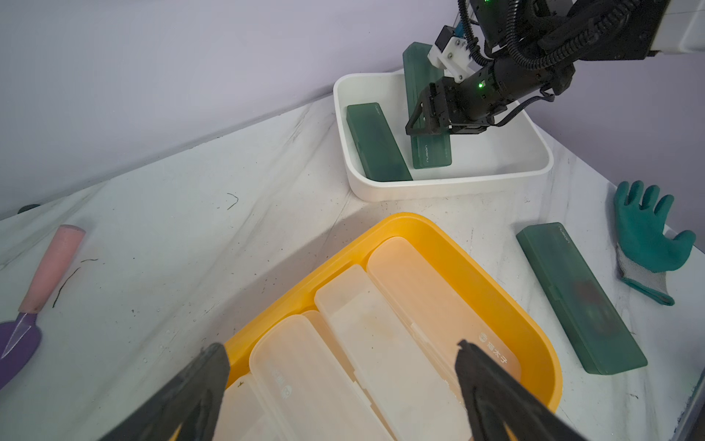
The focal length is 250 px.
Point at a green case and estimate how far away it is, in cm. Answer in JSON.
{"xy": [608, 351], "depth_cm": 31.7}
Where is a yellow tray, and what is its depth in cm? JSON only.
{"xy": [488, 299], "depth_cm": 30.5}
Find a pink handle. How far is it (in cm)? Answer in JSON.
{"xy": [69, 235], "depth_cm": 31.7}
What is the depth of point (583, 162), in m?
0.52
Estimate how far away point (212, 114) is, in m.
0.46
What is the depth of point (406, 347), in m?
0.27
